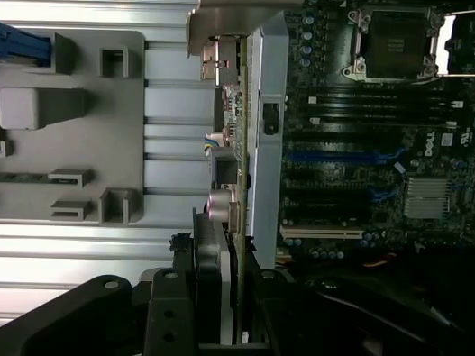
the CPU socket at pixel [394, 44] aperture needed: 8.4 cm.
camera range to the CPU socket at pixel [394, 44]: 35.6 cm.
